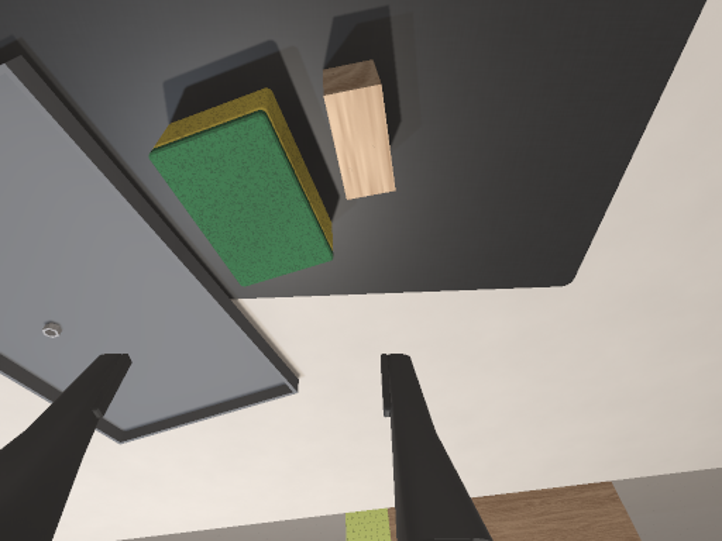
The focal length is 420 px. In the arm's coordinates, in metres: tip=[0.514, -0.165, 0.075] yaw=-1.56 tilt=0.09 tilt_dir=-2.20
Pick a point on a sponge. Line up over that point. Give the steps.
Sponge: pixel (247, 188)
Going straight down, the gripper lands at: (280, 177)
Gap right in the picture ≈ -0.016 m
Gap up in the picture ≈ -0.006 m
Picture right, in the arm's axes = (cos(yaw), sin(yaw)) = (cos(-1.56), sin(-1.56)) = (0.011, -1.000)
Picture up, in the arm's axes = (-sin(yaw), cos(yaw)) = (1.000, 0.011)
Move = gap right * picture right + gap up * picture up = -0.016 * (0.011, -1.000) + (-0.006) * (1.000, 0.011) = (-0.006, 0.016) m
Target = tip + move = (0.514, -0.165) + (-0.006, 0.016) = (0.508, -0.149) m
Length of the move = sqrt((-0.006)^2 + 0.016^2) = 0.017 m
Lined up before the move (within 0.02 m)? 0.017 < 0.02, so yes
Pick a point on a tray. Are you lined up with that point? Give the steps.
Tray: pixel (110, 282)
Going straight down, the gripper lands at: (280, 177)
Gap right in the picture ≈ -0.125 m
Gap up in the picture ≈ -0.094 m
Picture right, in the arm's axes = (cos(yaw), sin(yaw)) = (cos(-1.56), sin(-1.56)) = (0.011, -1.000)
Picture up, in the arm's axes = (-sin(yaw), cos(yaw)) = (1.000, 0.011)
Move = gap right * picture right + gap up * picture up = -0.125 * (0.011, -1.000) + (-0.094) * (1.000, 0.011) = (-0.095, 0.124) m
Target = tip + move = (0.514, -0.165) + (-0.095, 0.124) = (0.419, -0.041) m
Length of the move = sqrt((-0.095)^2 + 0.124^2) = 0.156 m
Lined up (within 0.02 m)? 0.156 >= 0.02, so no
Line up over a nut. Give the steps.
Nut: pixel (51, 330)
Going straight down, the gripper lands at: (280, 177)
Gap right in the picture ≈ -0.184 m
Gap up in the picture ≈ -0.138 m
Picture right, in the arm's axes = (cos(yaw), sin(yaw)) = (cos(-1.56), sin(-1.56)) = (0.011, -1.000)
Picture up, in the arm's axes = (-sin(yaw), cos(yaw)) = (1.000, 0.011)
Move = gap right * picture right + gap up * picture up = -0.184 * (0.011, -1.000) + (-0.138) * (1.000, 0.011) = (-0.140, 0.182) m
Target = tip + move = (0.514, -0.165) + (-0.140, 0.182) = (0.374, 0.017) m
Length of the move = sqrt((-0.140)^2 + 0.182^2) = 0.230 m
Lined up before the move (within 0.02 m)? 0.230 >= 0.02, so no
